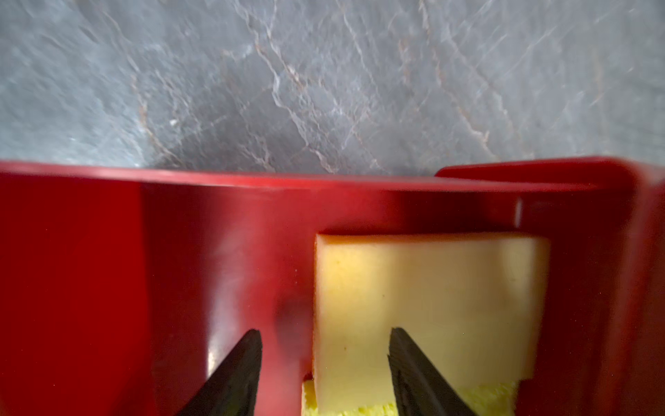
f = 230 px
TCP correction for the lime sponge at (490,400): Right 84 millimeters / down 48 millimeters
left or right from the jaws to the pale sponge at (455,288): Right
forward reach from fingertips to the pale sponge at (455,288): 16 millimeters
measured depth of the lime sponge at (490,400): 119 millimeters
Wrist image vertical direction from the gripper axis for the pale sponge at (455,288): Up
